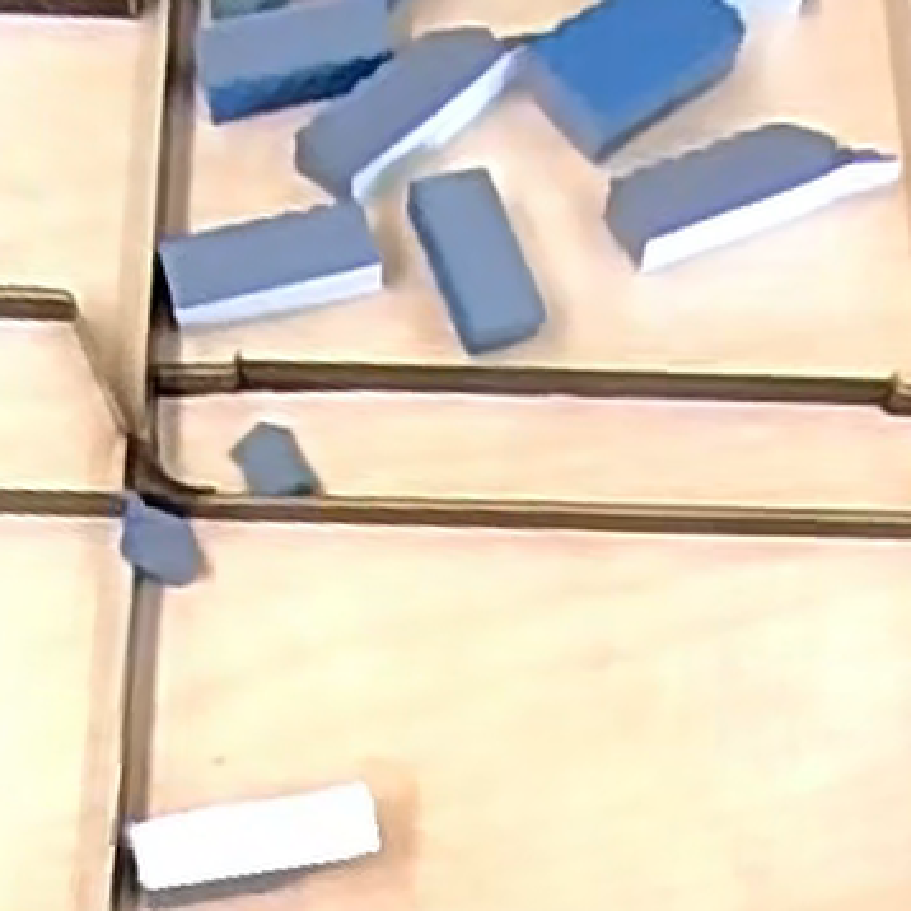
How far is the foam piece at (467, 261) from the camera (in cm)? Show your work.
Edges: (440, 172), (512, 347)
Actual size ≈ 2.7 cm
Apparent size = √((512 − 440)² + (347 − 172)²) = 189 px
Focal length ≈ 2020 px
Depth = focal length × actual size ÷ apparent size = 2020 × 2.7 ÷ 189 = 28.9 cm
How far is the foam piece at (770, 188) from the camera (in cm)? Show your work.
Edges: (623, 251), (891, 155)
Actual size ≈ 4.1 cm
Apparent size = √((891 − 623)² + (251 − 155)²) = 285 px
Depth = focal length × actual size ÷ apparent size = 2020 × 4.1 ÷ 285 = 29.1 cm
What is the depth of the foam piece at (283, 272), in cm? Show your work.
Edges: (166, 289), (376, 244)
Actual size ≈ 3.0 cm
Apparent size = √((376 − 166)² + (289 − 244)²) = 215 px
Depth = focal length × actual size ÷ apparent size = 2020 × 3.0 ÷ 215 = 28.2 cm
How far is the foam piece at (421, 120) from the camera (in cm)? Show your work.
Edges: (316, 185), (509, 39)
Actual size ≈ 3.5 cm
Apparent size = √((509 − 316)² + (185 − 39)²) = 242 px
Depth = focal length × actual size ÷ apparent size = 2020 × 3.5 ÷ 242 = 29.2 cm
